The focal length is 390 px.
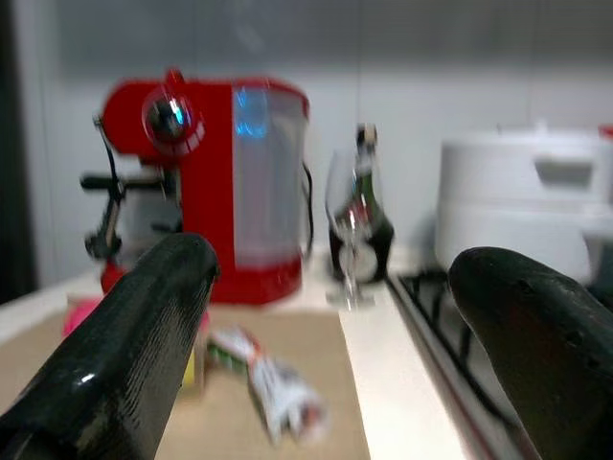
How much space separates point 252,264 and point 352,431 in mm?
267

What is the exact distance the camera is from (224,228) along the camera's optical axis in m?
0.472

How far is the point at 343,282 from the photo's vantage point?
574mm

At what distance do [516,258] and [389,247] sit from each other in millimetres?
492

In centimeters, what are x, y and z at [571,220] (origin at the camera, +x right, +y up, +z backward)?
(28.2, 0.9, -40.1)

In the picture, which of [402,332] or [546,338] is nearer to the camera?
[546,338]

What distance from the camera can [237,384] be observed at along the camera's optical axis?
0.937 ft

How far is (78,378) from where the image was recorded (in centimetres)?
5.3

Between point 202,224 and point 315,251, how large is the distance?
24.5 cm

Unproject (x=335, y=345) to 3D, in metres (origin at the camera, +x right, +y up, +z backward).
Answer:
(0.030, -0.112, -0.369)

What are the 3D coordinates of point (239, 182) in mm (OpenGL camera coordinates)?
(-78, 56, -466)

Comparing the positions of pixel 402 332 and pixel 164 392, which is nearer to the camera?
pixel 164 392

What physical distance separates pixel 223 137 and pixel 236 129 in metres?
0.017

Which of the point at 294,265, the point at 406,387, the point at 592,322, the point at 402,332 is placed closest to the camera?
the point at 592,322

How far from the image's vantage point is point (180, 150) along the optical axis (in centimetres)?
46.2

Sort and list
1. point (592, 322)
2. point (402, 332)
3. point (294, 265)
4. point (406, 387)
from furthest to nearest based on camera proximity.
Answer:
point (294, 265) > point (402, 332) > point (406, 387) > point (592, 322)

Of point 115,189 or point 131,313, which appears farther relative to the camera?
point 115,189

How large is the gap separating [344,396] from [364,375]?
0.041 metres

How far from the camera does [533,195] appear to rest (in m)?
0.409

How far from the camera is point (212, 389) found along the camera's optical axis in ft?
0.917

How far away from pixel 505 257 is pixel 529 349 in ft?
0.069

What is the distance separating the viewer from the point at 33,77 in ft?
2.207

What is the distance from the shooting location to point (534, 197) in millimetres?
409
